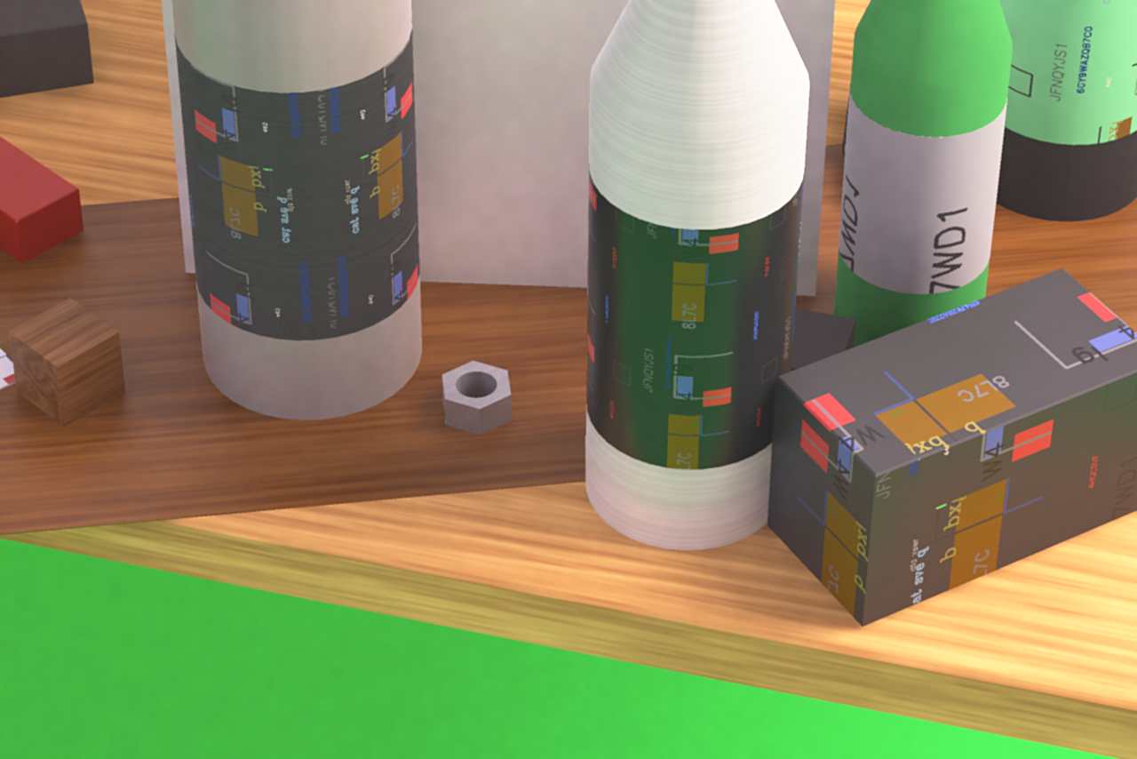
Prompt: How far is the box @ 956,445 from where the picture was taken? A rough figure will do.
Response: Roughly 1.1 metres.

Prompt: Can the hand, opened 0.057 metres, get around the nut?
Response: Yes.

